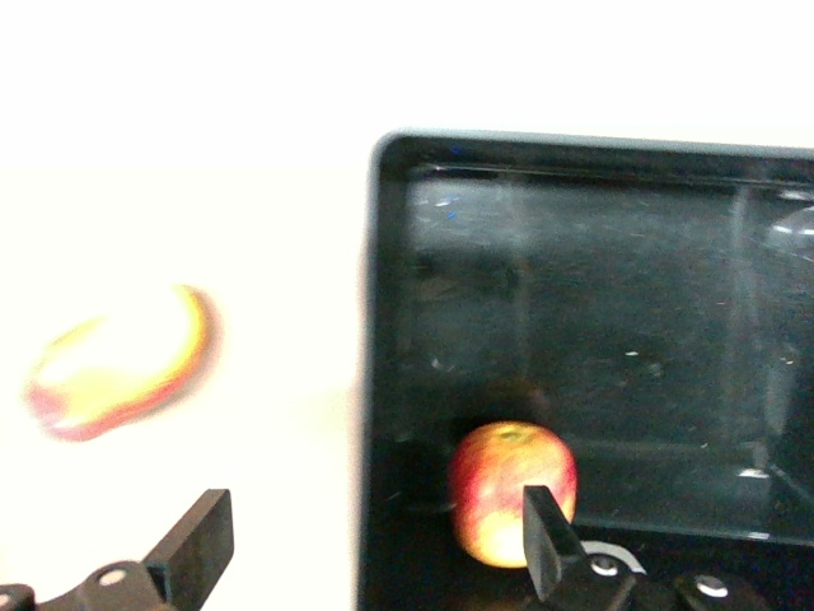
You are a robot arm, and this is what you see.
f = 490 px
If this photo were mirrored horizontally, would the apple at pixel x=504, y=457 appear to the left or right of the oblong red-yellow mango? Return JSON. Answer: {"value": "left"}
Moving the oblong red-yellow mango away from the photo's centre by pushing: which side is the pusher on, right or left? Return JSON. Answer: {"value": "right"}
In photo terms, if a rope tied to the box at pixel x=608, y=293 is pulled leftwards, does the box at pixel x=608, y=293 move away from the centre or toward the centre? Return JSON. Answer: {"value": "toward the centre"}
From the camera's view, to sweep the apple away from the gripper, do you sweep to the right? Return JSON. Answer: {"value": "yes"}
Pushing the box at pixel x=608, y=293 from its right side in the image, would it travel toward the middle or the edge of the photo? Return JSON. Answer: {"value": "the middle"}
